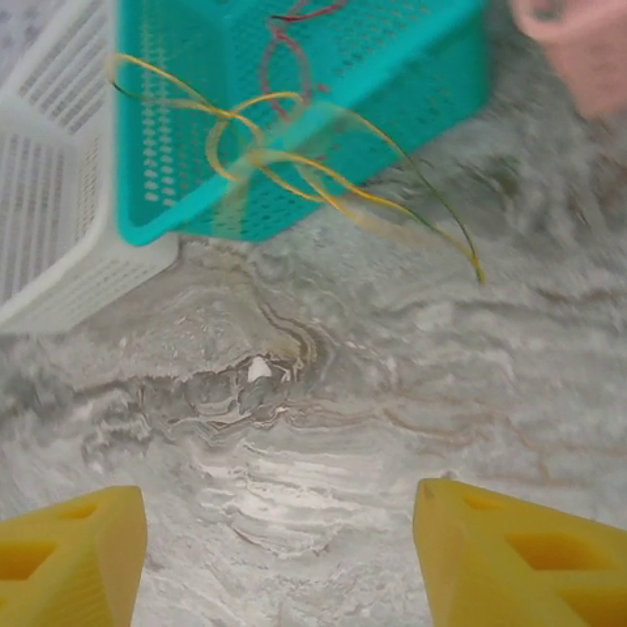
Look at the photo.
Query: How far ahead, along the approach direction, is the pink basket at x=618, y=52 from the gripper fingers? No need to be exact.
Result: ~17 centimeters
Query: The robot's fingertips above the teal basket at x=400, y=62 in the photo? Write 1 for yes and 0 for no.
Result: 0
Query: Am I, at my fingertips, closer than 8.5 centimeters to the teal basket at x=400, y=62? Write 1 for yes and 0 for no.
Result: 0
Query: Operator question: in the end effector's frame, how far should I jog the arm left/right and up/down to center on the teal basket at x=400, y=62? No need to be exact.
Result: 6 centimeters to the right; 8 centimeters up
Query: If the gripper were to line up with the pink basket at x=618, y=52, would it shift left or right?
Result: Right
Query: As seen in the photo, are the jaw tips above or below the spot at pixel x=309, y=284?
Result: Below
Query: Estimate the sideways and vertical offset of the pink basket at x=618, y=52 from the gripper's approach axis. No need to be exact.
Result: 15 centimeters to the right; 8 centimeters up
